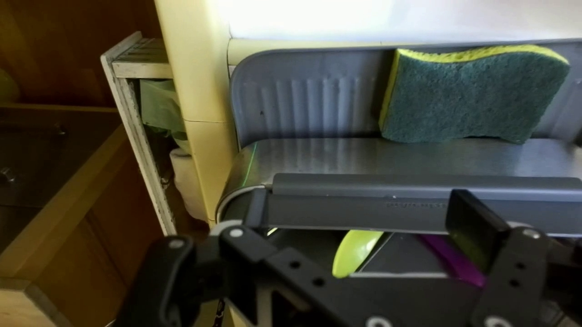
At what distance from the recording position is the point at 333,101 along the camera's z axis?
0.907ft

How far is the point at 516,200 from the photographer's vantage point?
0.750ft

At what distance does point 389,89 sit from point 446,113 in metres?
0.048

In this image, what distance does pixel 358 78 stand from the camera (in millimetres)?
262

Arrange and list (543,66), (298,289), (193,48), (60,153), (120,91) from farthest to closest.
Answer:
(60,153) → (120,91) → (193,48) → (543,66) → (298,289)

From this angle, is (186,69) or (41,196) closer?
(186,69)

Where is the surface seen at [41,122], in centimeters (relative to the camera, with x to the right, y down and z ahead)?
(-83.1, -14.2, 110.1)

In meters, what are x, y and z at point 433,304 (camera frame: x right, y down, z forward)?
(0.036, 0.036, 0.086)

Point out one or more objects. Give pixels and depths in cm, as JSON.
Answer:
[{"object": "purple utensil", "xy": [455, 261], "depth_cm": 24.1}, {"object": "lime-green utensil", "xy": [356, 252], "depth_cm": 23.3}]

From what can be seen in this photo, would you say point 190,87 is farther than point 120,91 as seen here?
No

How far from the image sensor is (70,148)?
97.7 centimetres

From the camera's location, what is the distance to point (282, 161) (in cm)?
26.4

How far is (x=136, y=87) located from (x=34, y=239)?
433 millimetres

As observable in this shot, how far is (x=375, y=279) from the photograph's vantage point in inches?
3.77

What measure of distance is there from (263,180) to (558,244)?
6.89 inches

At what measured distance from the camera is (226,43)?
30.9 centimetres

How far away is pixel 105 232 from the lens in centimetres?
89.8

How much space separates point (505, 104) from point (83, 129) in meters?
1.159
